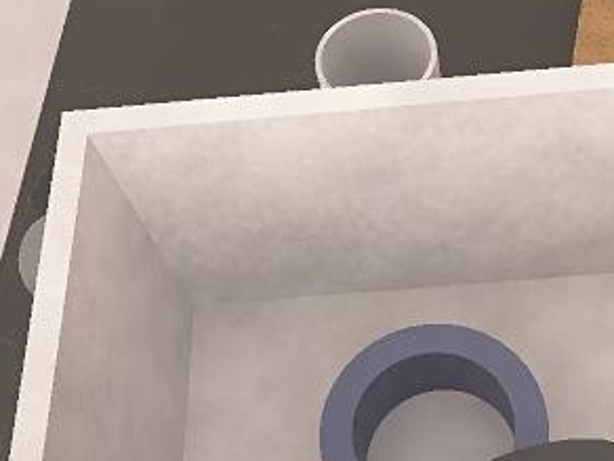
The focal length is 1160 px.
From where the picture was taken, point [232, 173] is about 0.529 m away.
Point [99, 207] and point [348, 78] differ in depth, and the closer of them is point [99, 207].
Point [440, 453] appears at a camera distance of 0.577 m.
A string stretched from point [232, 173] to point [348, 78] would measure 0.162 m.
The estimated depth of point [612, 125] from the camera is 0.489 m.
